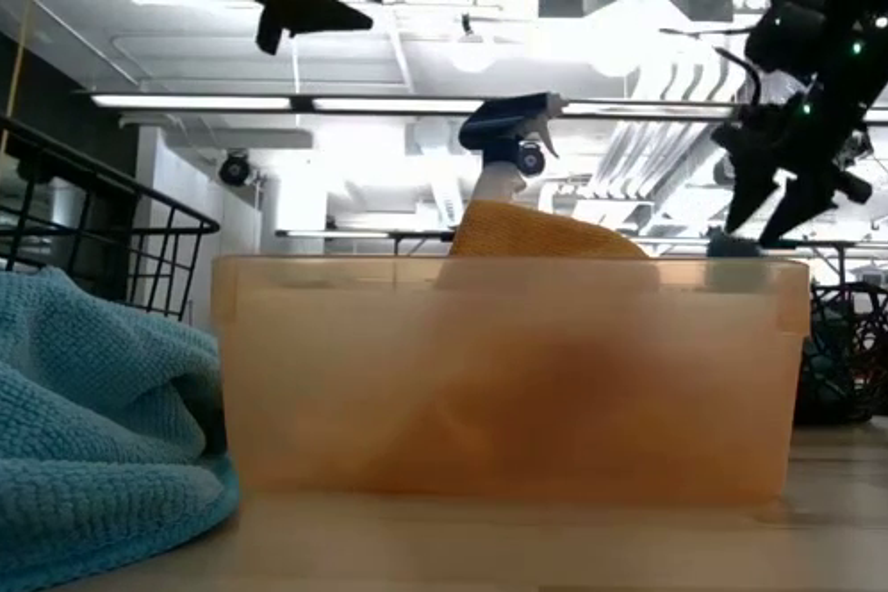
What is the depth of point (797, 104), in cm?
55.8
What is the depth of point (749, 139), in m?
0.521
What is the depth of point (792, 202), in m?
0.612
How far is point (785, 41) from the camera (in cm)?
55.3
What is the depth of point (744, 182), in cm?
58.5
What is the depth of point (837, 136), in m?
0.537
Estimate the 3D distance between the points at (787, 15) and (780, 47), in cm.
2.9
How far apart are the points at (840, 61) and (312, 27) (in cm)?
48.5
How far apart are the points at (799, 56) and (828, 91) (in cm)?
4.8
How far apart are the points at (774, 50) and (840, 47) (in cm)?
6.2
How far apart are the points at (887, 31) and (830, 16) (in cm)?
5.2
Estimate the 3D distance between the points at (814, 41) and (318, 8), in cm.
46.5
